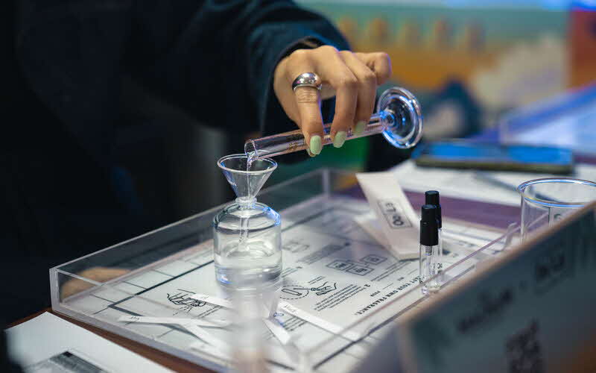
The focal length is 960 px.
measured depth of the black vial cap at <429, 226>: 25in
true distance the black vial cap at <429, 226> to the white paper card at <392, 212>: 4in
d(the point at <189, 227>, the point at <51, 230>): 8in
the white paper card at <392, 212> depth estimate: 29in
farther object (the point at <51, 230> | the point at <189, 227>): the point at <51, 230>
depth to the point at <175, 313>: 24in
